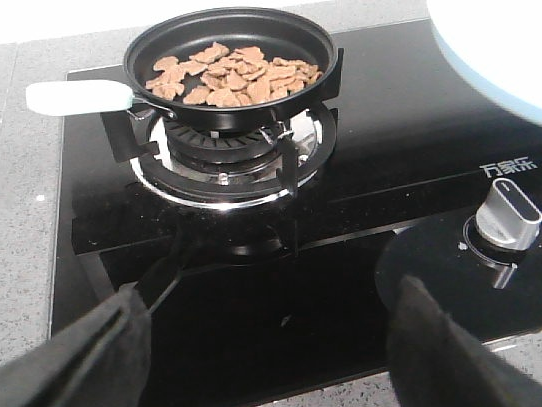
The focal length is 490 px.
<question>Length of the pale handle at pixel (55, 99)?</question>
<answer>Around 6 cm long.</answer>
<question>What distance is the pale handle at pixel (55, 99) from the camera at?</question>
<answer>The depth is 29 cm.</answer>
